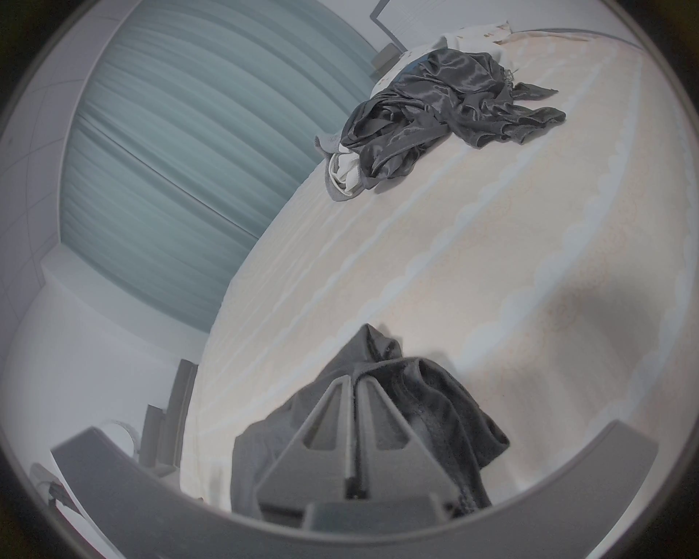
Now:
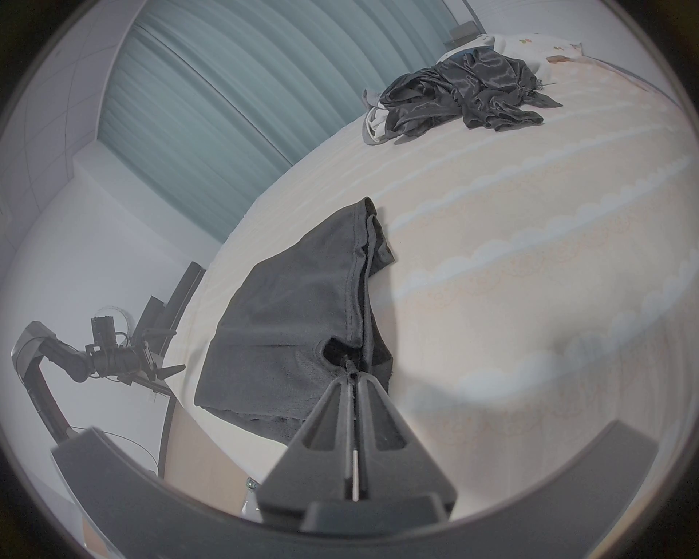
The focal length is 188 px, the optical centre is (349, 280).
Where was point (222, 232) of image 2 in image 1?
[205, 321]
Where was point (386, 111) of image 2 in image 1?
[353, 155]
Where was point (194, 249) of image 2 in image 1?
[181, 345]
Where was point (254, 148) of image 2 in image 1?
[216, 230]
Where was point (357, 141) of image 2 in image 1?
[323, 199]
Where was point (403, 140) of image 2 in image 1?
[387, 185]
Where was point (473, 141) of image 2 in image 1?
[502, 165]
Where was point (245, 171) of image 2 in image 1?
[213, 255]
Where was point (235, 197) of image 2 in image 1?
[209, 283]
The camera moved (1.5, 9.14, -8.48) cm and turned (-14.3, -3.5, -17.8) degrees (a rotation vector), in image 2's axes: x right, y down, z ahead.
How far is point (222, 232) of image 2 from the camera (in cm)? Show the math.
Same point in image 1: (205, 321)
Lens distortion: too large to triangulate
Depth by eye ≈ 213.3 cm
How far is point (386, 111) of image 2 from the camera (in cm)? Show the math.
Same point in image 1: (353, 155)
Lens distortion: too large to triangulate
Depth by eye ≈ 28.6 cm
